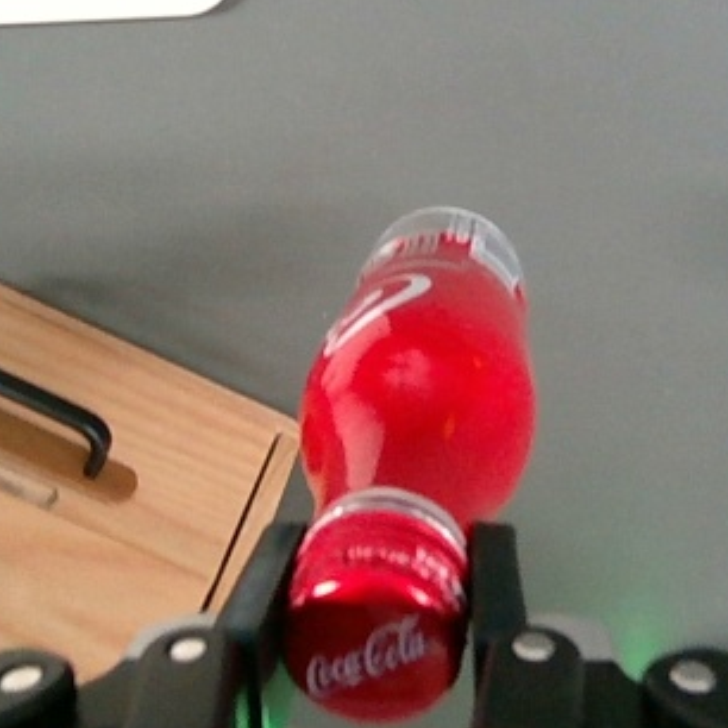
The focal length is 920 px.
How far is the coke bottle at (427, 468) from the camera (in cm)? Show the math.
Real span ~ 4.4 cm
Edge pixels: (302, 437), (512, 490)
Span in the image = sqrt((512 - 302)**2 + (490 - 437)**2) = 217 px
Depth = focal length * real span / span in the image = 920 * 4.4 / 217 = 18.7 cm
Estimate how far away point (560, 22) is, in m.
0.512
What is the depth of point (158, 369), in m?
0.595
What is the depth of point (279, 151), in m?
0.550
